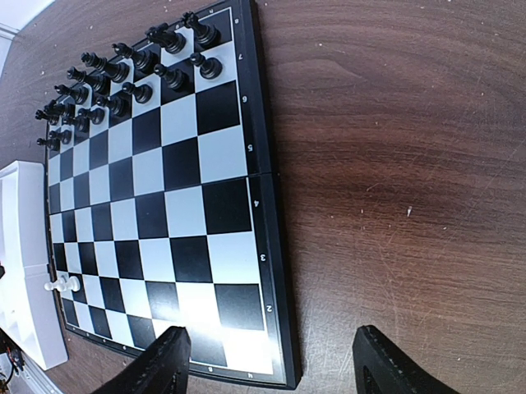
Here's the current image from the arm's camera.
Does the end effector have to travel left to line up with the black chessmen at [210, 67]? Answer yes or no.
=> yes
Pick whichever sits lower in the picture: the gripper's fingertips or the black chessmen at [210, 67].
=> In the picture, the gripper's fingertips appear lower than the black chessmen at [210, 67].
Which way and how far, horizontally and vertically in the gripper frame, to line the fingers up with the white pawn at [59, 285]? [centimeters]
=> Move 22.5 cm to the left and 9.5 cm down.
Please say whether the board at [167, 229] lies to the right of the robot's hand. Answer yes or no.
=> no
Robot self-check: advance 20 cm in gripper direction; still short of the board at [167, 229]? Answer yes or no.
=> no
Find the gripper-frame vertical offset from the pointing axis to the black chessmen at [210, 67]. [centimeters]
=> Shift 9.6 cm up.
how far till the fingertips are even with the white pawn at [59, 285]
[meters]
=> 0.110 m in the pointing direction.
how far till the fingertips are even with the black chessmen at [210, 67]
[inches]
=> Approx. 4.9 in.
